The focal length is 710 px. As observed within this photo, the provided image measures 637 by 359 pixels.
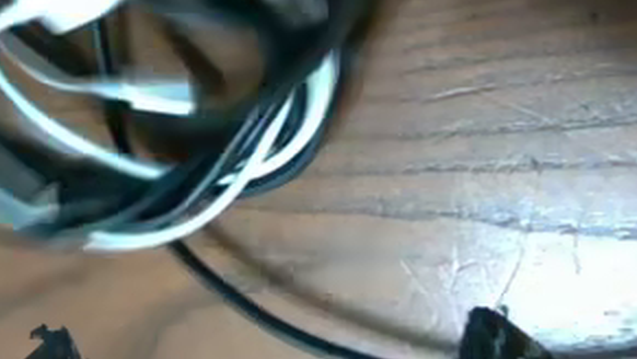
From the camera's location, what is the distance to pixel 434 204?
0.17 metres

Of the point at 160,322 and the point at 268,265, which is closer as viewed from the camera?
the point at 268,265

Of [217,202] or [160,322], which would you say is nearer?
[217,202]

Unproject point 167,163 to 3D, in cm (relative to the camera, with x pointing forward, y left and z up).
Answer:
(19.4, 4.2, 0.5)

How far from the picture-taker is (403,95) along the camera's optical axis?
0.543 ft

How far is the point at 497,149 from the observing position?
15.9cm

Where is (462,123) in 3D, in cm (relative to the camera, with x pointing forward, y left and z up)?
(16.1, -3.2, 1.3)

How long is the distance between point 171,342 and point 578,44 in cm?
14.9

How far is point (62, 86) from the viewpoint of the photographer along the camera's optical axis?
0.635 feet

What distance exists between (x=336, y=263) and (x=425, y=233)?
0.088 feet

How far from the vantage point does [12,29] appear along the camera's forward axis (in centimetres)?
18.6

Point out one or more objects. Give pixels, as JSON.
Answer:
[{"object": "black cable", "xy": [303, 340]}]

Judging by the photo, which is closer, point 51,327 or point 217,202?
point 217,202

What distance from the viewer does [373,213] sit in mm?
178

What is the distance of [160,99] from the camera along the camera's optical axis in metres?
0.19

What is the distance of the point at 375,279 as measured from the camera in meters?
0.18

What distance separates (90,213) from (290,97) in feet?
0.21

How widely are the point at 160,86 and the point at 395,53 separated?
0.07 m
